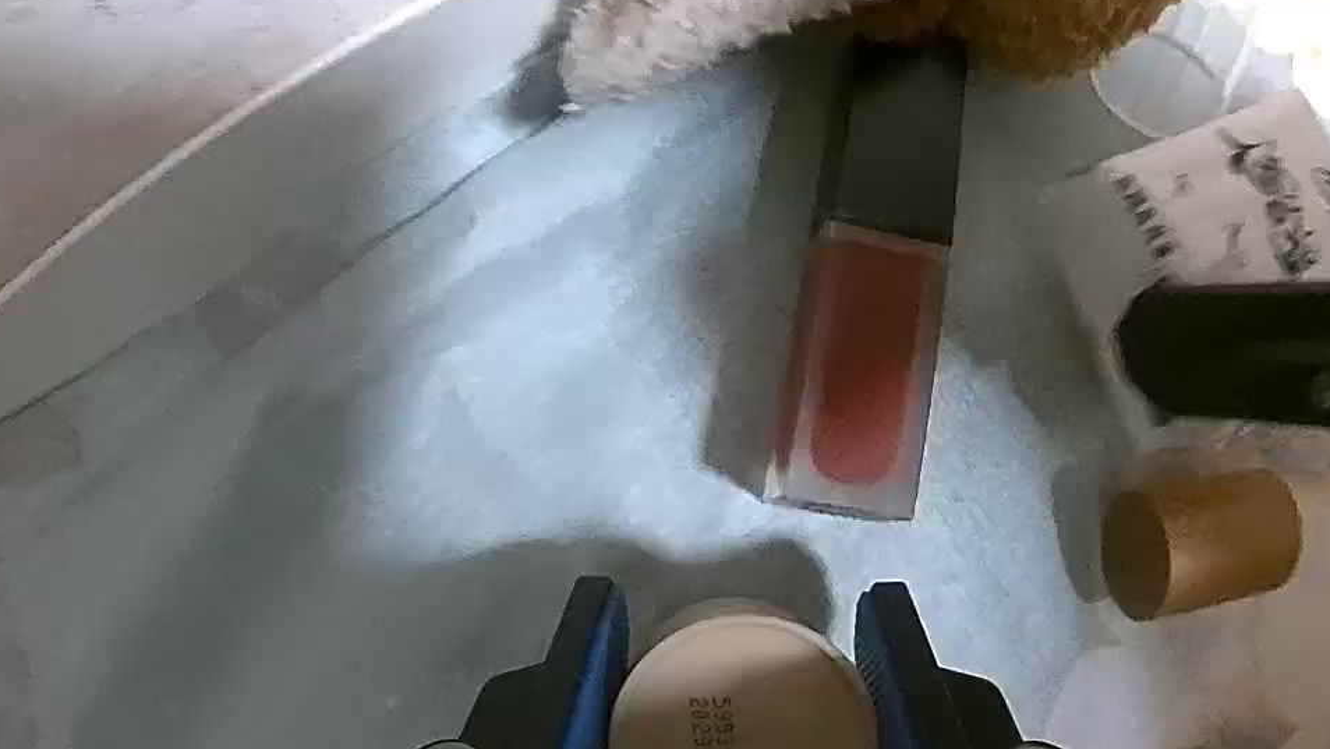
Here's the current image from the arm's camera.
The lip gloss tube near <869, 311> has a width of 0.9 inches.
